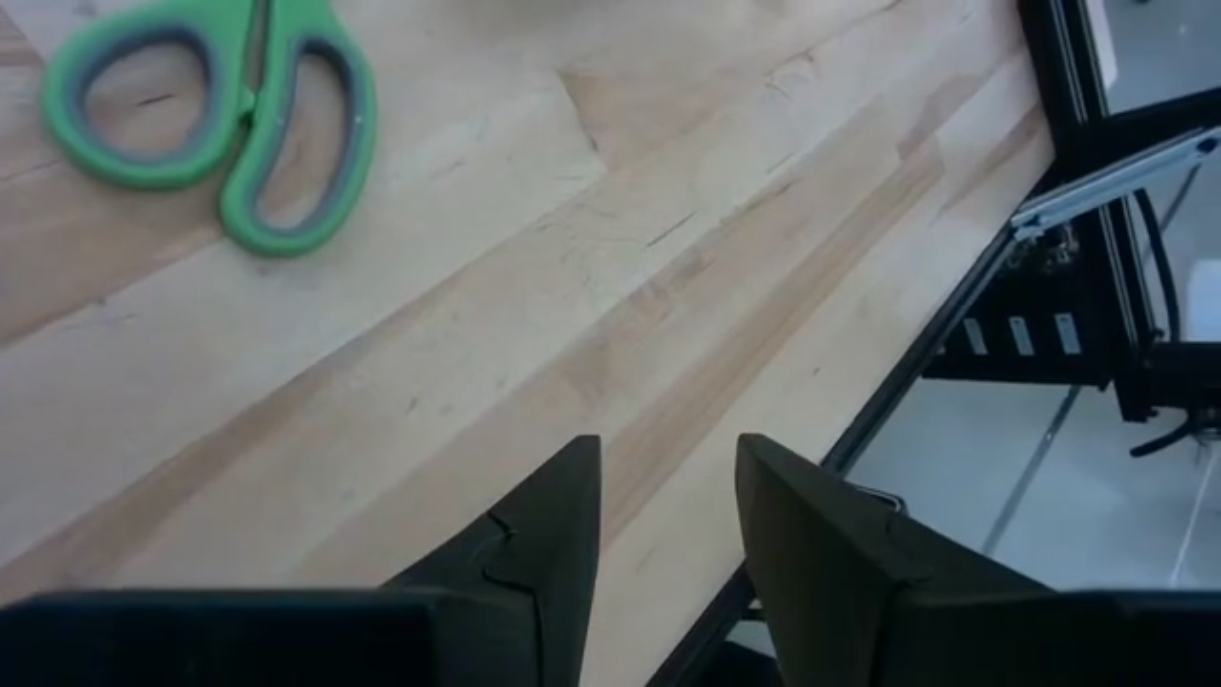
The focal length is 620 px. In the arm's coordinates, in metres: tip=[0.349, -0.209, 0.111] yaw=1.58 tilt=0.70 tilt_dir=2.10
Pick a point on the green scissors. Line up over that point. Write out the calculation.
Green scissors: pixel (210, 41)
Where the gripper would land: (433, 398)
Error right in the image ≈ -0.062 m
Error up in the image ≈ 0.104 m
Image right, in the arm's axes = (cos(yaw), sin(yaw)) = (cos(1.58), sin(1.58)) = (-0.009, 1.000)
Image up, in the arm's axes = (-sin(yaw), cos(yaw)) = (-1.000, -0.009)
Move = error right · image right + error up · image up = -0.062 · (-0.009, 1.000) + 0.104 · (-1.000, -0.009) = (-0.103, -0.063) m
New position = tip + move = (0.349, -0.209) + (-0.103, -0.063) = (0.246, -0.272) m
Distance to move = √((-0.103)² + (-0.063)²) = 0.121 m
Lined up before moving (within 0.02 m)? 0.121 ≥ 0.02, so no
